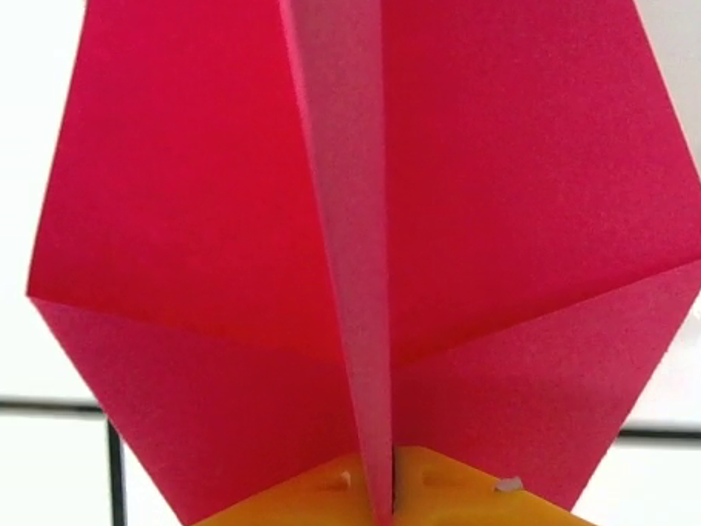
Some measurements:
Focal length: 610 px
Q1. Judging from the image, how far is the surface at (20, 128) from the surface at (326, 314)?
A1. 9.6 cm

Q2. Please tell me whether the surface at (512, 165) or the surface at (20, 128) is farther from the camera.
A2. the surface at (20, 128)

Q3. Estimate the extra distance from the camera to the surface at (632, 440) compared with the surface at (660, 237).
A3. 3.4 cm

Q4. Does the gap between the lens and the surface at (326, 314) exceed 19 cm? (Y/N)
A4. N

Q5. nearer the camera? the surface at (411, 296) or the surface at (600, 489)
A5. the surface at (411, 296)

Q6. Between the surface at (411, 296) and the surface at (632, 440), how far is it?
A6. 7.1 cm

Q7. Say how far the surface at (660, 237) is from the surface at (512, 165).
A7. 2.6 cm

